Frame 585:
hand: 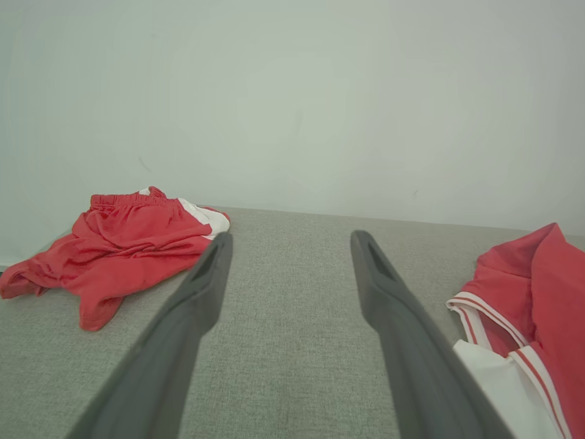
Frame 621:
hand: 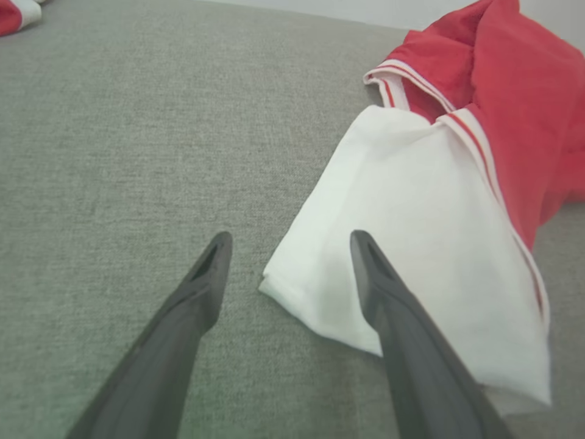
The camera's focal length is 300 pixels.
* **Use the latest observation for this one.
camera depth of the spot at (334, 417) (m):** 0.093
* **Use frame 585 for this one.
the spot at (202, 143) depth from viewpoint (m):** 0.599
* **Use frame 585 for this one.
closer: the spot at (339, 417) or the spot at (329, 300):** spot at (339, 417)
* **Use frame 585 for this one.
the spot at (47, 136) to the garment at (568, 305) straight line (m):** 0.853
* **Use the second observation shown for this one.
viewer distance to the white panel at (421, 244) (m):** 0.127
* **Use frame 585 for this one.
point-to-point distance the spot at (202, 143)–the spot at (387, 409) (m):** 0.553
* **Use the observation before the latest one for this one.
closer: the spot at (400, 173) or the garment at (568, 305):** garment at (568, 305)
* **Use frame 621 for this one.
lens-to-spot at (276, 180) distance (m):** 0.143
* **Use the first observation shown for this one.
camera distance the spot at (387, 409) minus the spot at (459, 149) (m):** -0.407
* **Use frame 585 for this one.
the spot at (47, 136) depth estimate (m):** 0.593
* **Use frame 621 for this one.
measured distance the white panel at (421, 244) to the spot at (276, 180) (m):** 0.072
